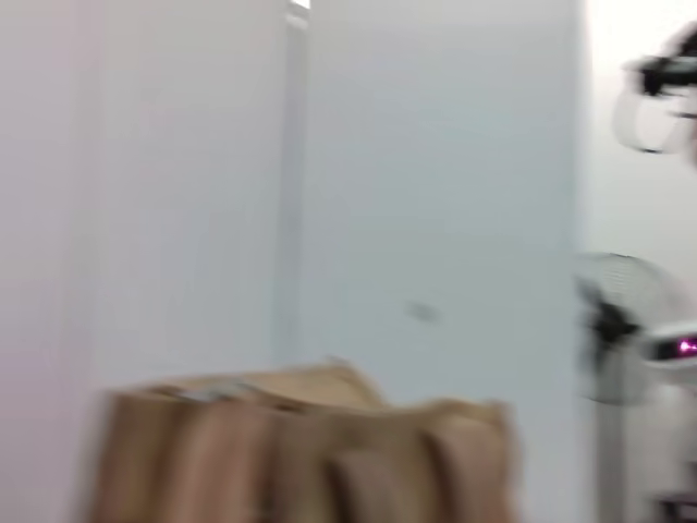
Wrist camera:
Compute the depth of the point at (658, 170) in camera coordinates. Measure in cm. A rough figure will do.
Answer:
Roughly 226 cm.
How far off is the point at (362, 62) from whoever took this picture in cm? A rough figure will do.
Answer:
Its depth is about 97 cm.
From the camera, how far is the point at (565, 387) in cm? A rough figure will do.
Answer:
I'd estimate 86 cm.
Which one is closer up, the point at (567, 288) or the point at (616, 314)?
Answer:
That's the point at (567, 288).
Determine the distance from the point at (362, 62) to the point at (445, 96). Measure in cm. A rough figure will do.
Answer:
I get 14 cm.
